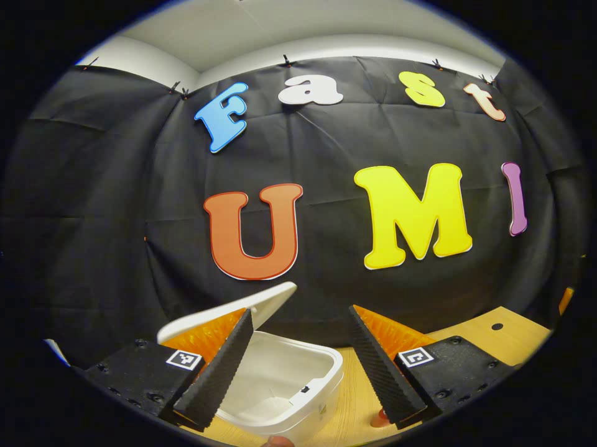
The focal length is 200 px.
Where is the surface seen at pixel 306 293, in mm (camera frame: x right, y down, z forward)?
(22, 209, 492)

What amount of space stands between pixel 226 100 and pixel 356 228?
29.62 inches

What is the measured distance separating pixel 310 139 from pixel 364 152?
0.167 metres

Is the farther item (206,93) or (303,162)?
(206,93)

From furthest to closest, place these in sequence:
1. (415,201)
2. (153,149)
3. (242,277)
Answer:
(153,149) > (242,277) > (415,201)

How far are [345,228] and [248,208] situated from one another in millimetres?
275

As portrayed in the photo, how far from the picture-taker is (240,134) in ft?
1.951

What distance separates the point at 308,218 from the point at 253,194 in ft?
0.587

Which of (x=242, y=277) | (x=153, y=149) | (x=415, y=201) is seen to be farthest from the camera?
(x=153, y=149)

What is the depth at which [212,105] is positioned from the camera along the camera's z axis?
0.632m

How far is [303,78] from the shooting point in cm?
58.6

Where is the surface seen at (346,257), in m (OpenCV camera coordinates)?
(0.123, 0.098, 0.488)

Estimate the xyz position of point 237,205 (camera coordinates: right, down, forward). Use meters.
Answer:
(-0.178, -0.059, 0.556)

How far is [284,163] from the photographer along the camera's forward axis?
555mm

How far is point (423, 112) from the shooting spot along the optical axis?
0.497 metres

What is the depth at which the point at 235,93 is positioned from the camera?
2.022 ft

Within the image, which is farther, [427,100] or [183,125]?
[183,125]

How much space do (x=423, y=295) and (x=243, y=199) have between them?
1.974ft

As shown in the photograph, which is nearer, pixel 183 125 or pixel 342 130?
pixel 342 130

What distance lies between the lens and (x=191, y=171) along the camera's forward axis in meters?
0.601

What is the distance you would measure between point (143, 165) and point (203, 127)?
0.289 metres

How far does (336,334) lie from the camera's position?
1.558 ft

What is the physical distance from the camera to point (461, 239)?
42.9cm
